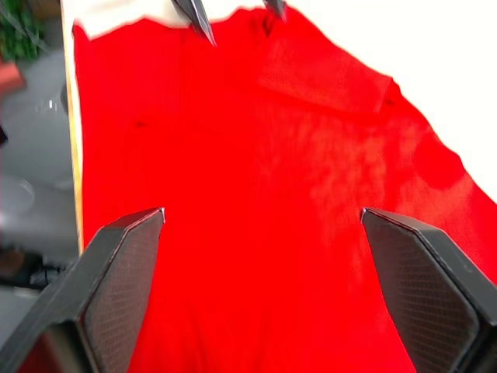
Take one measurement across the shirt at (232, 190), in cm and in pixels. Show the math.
True size ≈ 29.0 cm
Endpoints: (82, 190), (481, 190)
Size in the image = 481 - 82 = 399 px
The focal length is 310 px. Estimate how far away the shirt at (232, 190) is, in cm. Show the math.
Distance = focal length · true size / size in the image = 310 · 29.0 / 399 = 22.5 cm
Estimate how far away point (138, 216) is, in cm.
8.9
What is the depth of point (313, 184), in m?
0.233
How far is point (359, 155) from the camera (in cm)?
24.9
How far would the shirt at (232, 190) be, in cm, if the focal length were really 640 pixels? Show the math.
Distance = focal length · true size / size in the image = 640 · 29.0 / 399 = 46.5 cm
